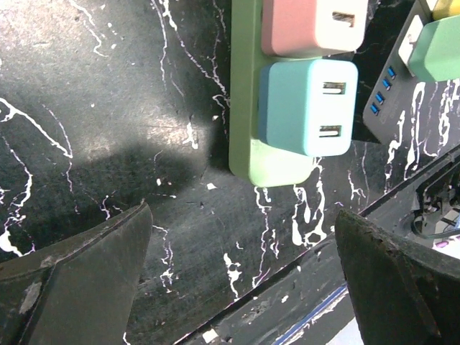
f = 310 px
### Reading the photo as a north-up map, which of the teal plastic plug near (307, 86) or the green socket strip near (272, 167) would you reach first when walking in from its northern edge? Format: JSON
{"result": "the teal plastic plug"}

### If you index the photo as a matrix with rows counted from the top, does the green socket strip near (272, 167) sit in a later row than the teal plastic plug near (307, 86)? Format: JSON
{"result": "yes"}

